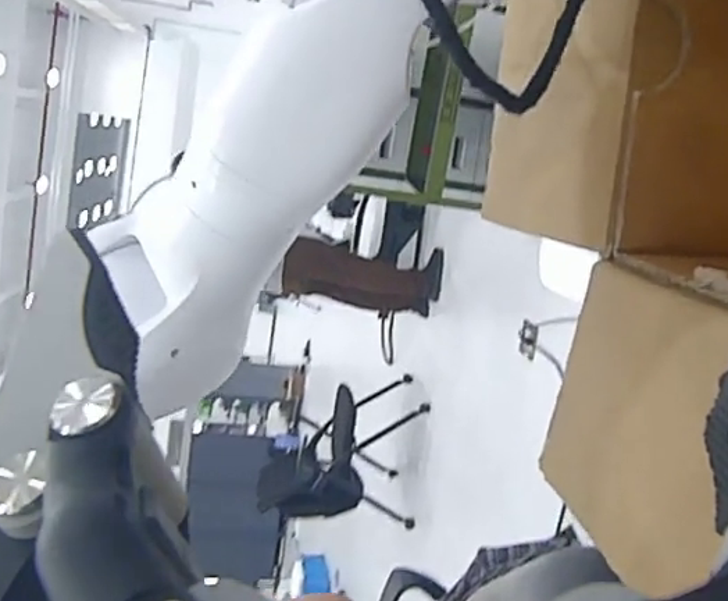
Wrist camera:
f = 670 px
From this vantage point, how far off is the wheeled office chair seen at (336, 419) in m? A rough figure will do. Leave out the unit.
3.6
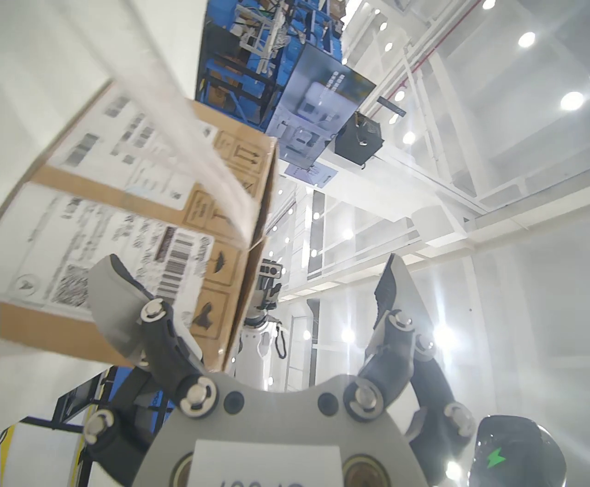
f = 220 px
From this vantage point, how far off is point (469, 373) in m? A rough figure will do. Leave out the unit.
3.8
